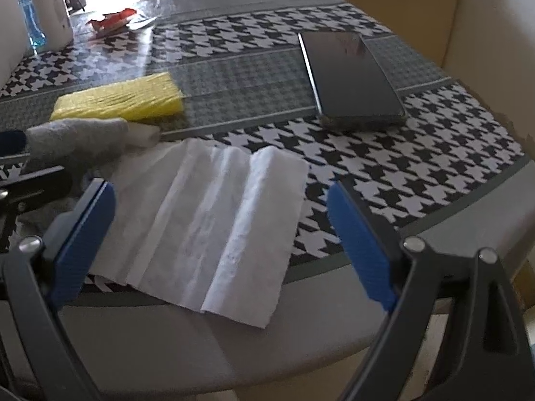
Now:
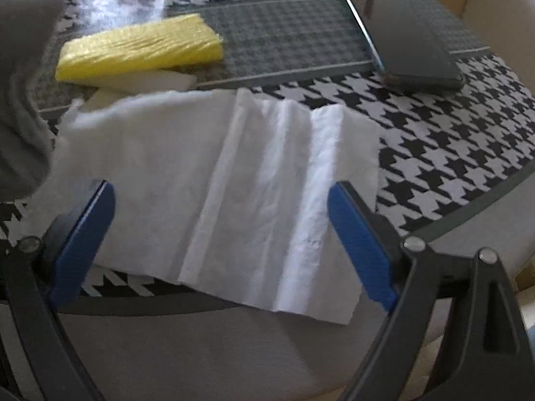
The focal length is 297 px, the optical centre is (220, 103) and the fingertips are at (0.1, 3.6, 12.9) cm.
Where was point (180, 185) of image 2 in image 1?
[134, 214]
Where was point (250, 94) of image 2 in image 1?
[201, 142]
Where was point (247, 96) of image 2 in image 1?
[197, 144]
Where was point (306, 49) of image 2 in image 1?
[258, 99]
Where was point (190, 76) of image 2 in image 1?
[154, 127]
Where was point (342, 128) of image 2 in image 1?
[270, 167]
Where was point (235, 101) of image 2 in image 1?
[186, 148]
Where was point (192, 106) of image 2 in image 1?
[150, 153]
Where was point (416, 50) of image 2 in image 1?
[360, 92]
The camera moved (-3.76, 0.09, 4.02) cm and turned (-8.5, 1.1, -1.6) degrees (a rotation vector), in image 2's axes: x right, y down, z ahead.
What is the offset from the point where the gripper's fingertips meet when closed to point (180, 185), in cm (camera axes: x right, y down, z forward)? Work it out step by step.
Match in image 1: (134, 214)
Lens distortion: too large to triangulate
Depth by eye: about 14.1 cm
Right of the camera = (x - centre x) * depth / focal length = (180 - 220) * 14.1 / 297 = -1.9 cm
Down from the camera = (y - centre y) * depth / focal length = (185 - 103) * 14.1 / 297 = 3.9 cm
From the fingertips = (right, down, depth) - fingertips = (-1.9, 3.9, 14.1) - (0.1, 3.6, 12.9) = (-2.0, 0.3, 1.2) cm
Would the fingertips close on that exact spot? maybe
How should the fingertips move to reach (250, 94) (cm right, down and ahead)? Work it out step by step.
Match in image 1: (201, 142)
Lens distortion: small
Without the rotation = (201, 142) rotated by (8.5, -1.1, 1.6) degrees = (195, 97)
Parallax in x = 195 - 250 = -55 px
Pixels from centre = 195 - 220 = -25 px
Depth = (focal length * move right - pixels from centre * move ahead) / parallax = (297 * (-3.76) - (-25) * 4.02) / (-55) = (-1116.72 - (-100.5)) / (-55) = -1016.22 / (-55) = 18.5 cm
Right of the camera = (x - centre x) * depth / focal length = (250 - 220) * 18.5 / 297 = 1.9 cm
Down from the camera = (y - centre y) * depth / focal length = (94 - 103) * 18.5 / 297 = -0.6 cm
From the fingertips = (right, down, depth) - fingertips = (1.9, -0.6, 18.5) - (0.1, 3.6, 12.9) = (1.8, -4.2, 5.6) cm
Would the fingertips close on that exact spot? no
